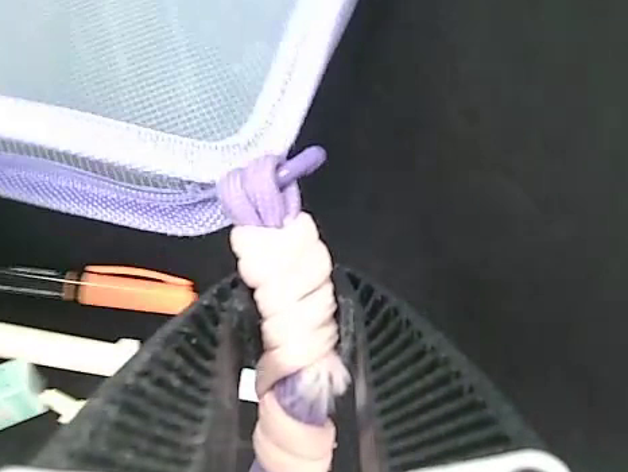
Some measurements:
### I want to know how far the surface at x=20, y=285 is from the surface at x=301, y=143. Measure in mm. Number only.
122

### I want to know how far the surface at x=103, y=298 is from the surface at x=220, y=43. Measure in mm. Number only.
112

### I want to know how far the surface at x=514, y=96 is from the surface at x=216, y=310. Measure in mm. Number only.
215

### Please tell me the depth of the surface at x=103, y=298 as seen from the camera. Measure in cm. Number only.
23.8

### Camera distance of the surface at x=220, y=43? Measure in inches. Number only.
9.9

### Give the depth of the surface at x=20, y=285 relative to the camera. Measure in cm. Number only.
23.8

